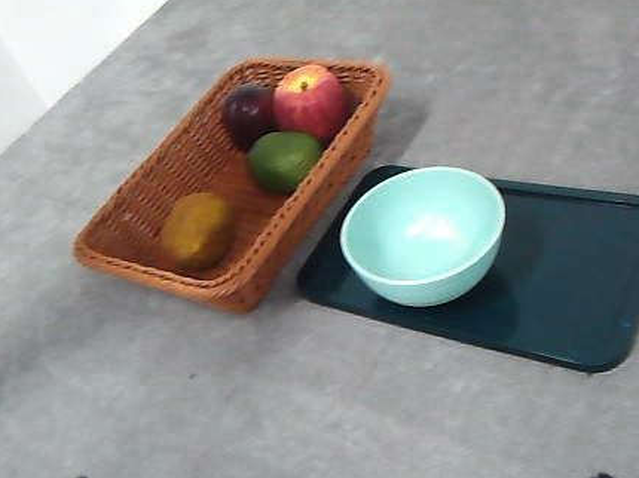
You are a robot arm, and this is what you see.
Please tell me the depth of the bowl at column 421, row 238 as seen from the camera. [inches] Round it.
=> Looks like 21in.
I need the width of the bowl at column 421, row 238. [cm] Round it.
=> 12cm wide.
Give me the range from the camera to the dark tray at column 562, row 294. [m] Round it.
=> Close to 0.49m.
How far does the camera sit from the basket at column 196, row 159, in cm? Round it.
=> It's 66cm away.
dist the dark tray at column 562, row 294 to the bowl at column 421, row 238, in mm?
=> I get 121mm.
